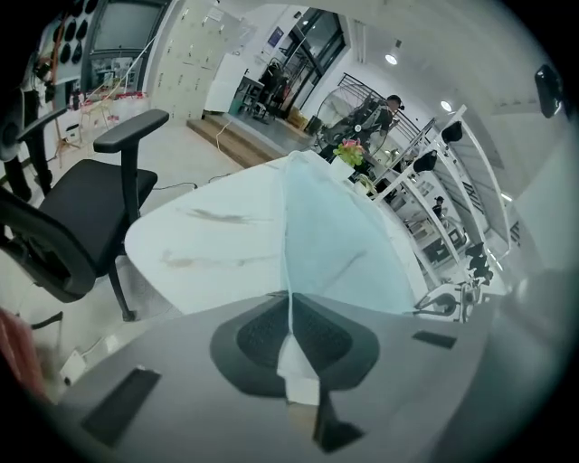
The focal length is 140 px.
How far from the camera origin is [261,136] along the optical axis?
1.962 metres

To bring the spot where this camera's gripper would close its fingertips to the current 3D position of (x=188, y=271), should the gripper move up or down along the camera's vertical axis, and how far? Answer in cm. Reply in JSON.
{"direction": "up", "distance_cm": 2.2}

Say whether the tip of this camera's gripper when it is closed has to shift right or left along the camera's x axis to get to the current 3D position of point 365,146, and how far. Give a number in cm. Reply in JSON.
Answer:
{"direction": "right", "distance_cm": 75.5}

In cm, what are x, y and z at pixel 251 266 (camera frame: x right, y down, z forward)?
(-3.3, 3.3, 11.6)

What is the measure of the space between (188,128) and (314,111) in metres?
5.276

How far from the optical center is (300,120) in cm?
438.7

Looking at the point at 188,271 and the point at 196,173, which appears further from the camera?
the point at 196,173

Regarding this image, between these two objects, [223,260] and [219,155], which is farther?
[219,155]

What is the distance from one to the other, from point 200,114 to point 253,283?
2871mm

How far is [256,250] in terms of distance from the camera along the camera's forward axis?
0.446 ft

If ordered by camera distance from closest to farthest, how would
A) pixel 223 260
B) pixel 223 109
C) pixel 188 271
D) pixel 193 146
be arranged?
1. pixel 188 271
2. pixel 223 260
3. pixel 193 146
4. pixel 223 109

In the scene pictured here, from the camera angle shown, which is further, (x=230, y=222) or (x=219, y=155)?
(x=219, y=155)

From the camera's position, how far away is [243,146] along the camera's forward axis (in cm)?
172.6

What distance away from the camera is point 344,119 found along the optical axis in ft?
3.368

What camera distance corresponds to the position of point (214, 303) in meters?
0.082

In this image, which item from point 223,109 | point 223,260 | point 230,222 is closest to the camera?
point 223,260

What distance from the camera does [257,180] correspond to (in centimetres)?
19.5

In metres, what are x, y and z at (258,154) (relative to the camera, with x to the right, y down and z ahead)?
(-0.436, -1.058, 1.772)

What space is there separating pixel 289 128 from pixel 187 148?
313.1 centimetres

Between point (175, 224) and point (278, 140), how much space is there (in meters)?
2.619

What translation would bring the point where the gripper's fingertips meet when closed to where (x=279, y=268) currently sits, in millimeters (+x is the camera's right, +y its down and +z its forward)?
(-18, -14, 22)

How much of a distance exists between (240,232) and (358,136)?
4.788ft

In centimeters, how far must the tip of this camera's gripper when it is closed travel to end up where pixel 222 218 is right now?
9.9

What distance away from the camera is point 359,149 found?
405 mm

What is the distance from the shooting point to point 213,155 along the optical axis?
57.02 inches

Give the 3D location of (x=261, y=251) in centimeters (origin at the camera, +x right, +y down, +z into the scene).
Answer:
(-2.9, 2.4, 13.7)

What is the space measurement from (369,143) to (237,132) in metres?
1.813
